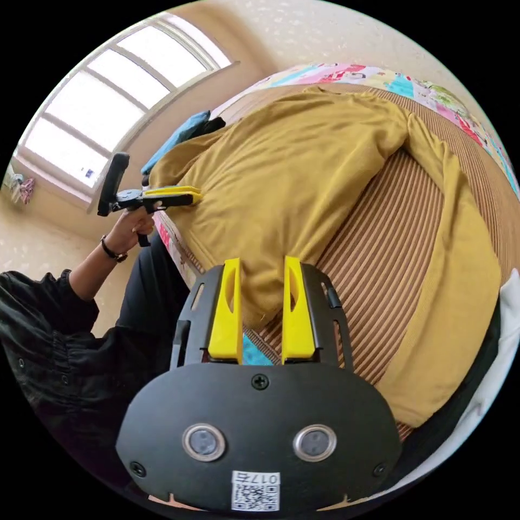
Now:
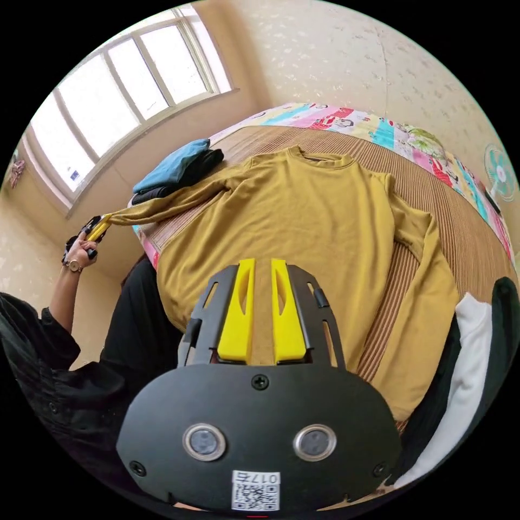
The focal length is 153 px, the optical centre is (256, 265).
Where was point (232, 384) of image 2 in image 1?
on the gripper
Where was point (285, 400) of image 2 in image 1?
on the gripper
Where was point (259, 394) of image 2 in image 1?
on the gripper
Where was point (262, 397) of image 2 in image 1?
on the gripper
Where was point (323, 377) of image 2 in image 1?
on the gripper
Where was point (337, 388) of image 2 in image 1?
on the gripper
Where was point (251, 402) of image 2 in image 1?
on the gripper
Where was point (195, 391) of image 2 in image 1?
on the gripper
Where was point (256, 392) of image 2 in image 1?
on the gripper
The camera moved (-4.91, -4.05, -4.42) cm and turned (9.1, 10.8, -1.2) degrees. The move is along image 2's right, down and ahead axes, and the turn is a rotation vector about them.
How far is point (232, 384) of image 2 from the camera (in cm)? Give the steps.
In image 1: it moves with the camera, so can't triangulate
Estimated depth ≈ 4.3 cm
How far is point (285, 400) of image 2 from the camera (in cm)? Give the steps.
In image 1: it moves with the camera, so can't triangulate
Estimated depth ≈ 3.9 cm
